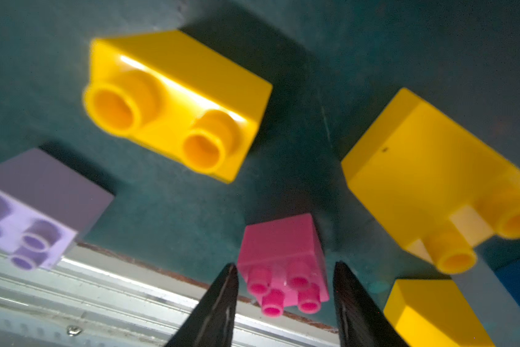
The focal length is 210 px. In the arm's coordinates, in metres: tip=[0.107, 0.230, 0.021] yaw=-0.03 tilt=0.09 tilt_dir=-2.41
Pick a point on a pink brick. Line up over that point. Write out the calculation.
Pink brick: pixel (278, 243)
Going straight down, the gripper lands at: (281, 277)
Error right in the image ~ -0.002 m
Error up in the image ~ 0.021 m
Image right, in the arm's axes = (cos(yaw), sin(yaw)) = (cos(-0.03), sin(-0.03)) = (1.000, -0.030)
Image up, in the arm's axes = (-sin(yaw), cos(yaw)) = (0.030, 1.000)
Move = error right * image right + error up * image up = -0.002 * (1.000, -0.030) + 0.021 * (0.030, 1.000) = (-0.001, 0.021) m
New position = tip + move = (0.107, 0.230) + (-0.001, 0.021) = (0.106, 0.251) m
Length of the move = sqrt((-0.001)**2 + 0.021**2) = 0.021 m
Lined up before moving (within 0.02 m)? 0.021 >= 0.02, so no
